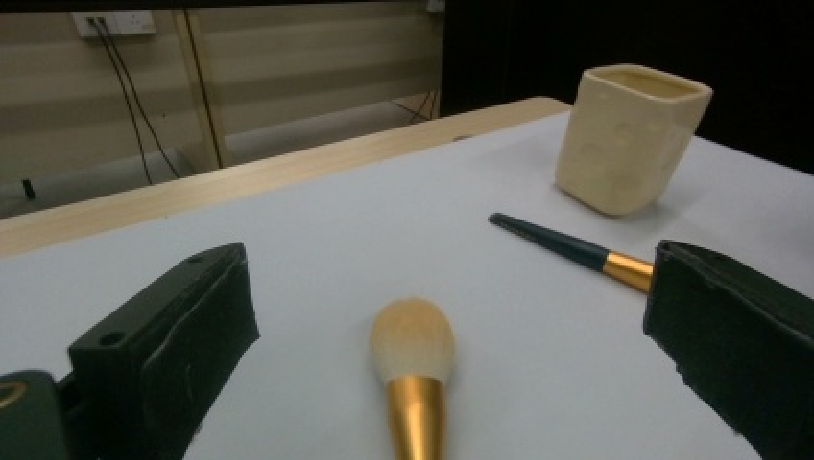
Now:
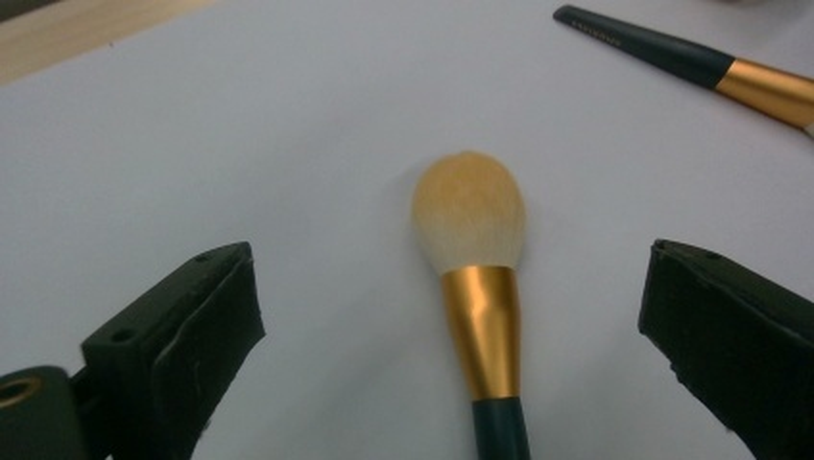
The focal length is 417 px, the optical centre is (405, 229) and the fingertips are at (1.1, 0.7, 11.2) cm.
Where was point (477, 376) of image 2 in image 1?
[406, 458]
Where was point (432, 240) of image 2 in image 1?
[381, 355]
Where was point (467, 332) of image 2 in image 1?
[401, 426]
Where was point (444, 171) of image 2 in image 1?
[394, 308]
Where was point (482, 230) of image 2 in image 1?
[418, 349]
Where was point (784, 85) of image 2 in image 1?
[644, 269]
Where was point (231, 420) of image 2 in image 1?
out of view
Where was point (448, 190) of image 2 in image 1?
[394, 320]
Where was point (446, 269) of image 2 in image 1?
[389, 378]
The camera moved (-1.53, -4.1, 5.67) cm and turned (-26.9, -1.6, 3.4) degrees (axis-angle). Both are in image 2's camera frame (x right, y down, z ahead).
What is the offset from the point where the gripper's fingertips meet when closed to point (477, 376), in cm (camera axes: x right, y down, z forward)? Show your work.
In image 1: (406, 458)
Lens distortion: small
Corrected for the turn = (406, 458) rotated by (26.9, 1.6, -3.4) degrees = (423, 242)
Disparity in y = 242 − 376 = -134 px
Pixels from centre = 242 − 229 = 13 px
Depth = (focal length × move down − pixels from centre × move ahead) ÷ disparity = (417 × (-4.1) − 13 × 5.67) ÷ (-134) = (-1709.7 − 73.71) ÷ (-134) = -1783.41 ÷ (-134) = 13.3 cm
Right of the camera = (x − centre x) × depth ÷ focal length = (477 − 405) × 13.3 ÷ 417 = 2.3 cm
Down from the camera = (y − centre y) × depth ÷ focal length = (376 − 229) × 13.3 ÷ 417 = 4.7 cm
Offset = (right, down, depth) − fingertips = (2.3, 4.7, 13.3) − (1.1, 0.7, 11.2) = (1.2, 4.0, 2.1) cm
Would the fingertips close on that exact spot? no
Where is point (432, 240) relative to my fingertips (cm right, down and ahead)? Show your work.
In image 1: (381, 355)
Lens distortion: small
Corrected for the turn = (381, 355) rotated by (26.9, 1.6, -3.4) degrees = (395, 156)
Disparity in y = 156 − 240 = -84 px
Pixels from centre = 156 − 229 = -73 px
Depth = (focal length × move down − pixels from centre × move ahead) ÷ disparity = (417 × (-4.1) − (-73) × 5.67) ÷ (-84) = (-1709.7 − (-413.91)) ÷ (-84) = -1295.79 ÷ (-84) = 15.4 cm
Right of the camera = (x − centre x) × depth ÷ focal length = (432 − 405) × 15.4 ÷ 417 = 1.0 cm
Down from the camera = (y − centre y) × depth ÷ focal length = (240 − 229) × 15.4 ÷ 417 = 0.4 cm
Offset = (right, down, depth) − fingertips = (1.0, 0.4, 15.4) − (1.1, 0.7, 11.2) = (-0.1, -0.3, 4.2) cm
Would the fingertips close on that exact spot? no
